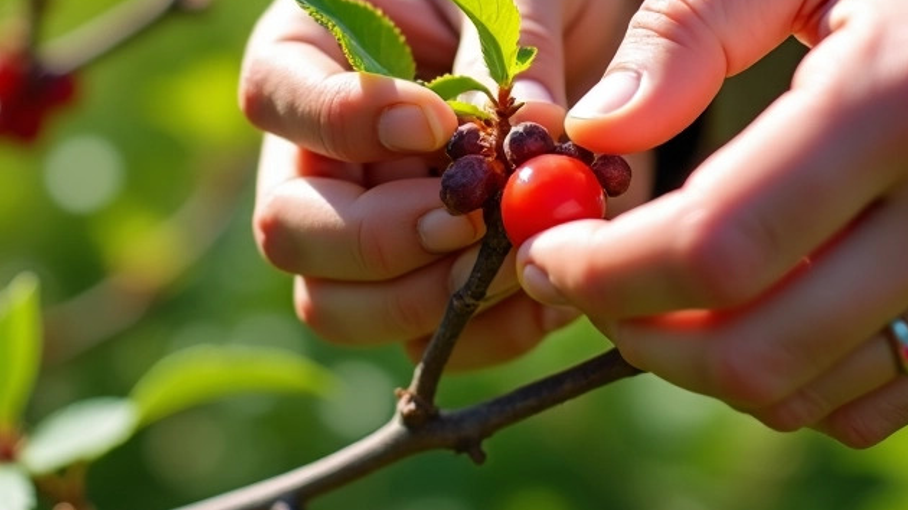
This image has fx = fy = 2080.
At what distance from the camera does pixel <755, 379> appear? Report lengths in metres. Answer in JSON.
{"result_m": 0.277}
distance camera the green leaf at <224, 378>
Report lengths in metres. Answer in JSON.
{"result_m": 0.412}
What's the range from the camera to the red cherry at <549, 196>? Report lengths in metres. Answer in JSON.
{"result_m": 0.301}
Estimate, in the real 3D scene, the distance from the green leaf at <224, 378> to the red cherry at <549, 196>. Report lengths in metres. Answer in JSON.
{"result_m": 0.134}
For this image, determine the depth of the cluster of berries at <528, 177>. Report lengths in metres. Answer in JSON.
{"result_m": 0.304}
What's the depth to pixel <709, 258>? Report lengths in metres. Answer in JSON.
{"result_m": 0.270}
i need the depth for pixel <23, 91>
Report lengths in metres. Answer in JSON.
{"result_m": 0.525}
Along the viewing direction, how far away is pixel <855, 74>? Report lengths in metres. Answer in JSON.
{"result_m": 0.271}
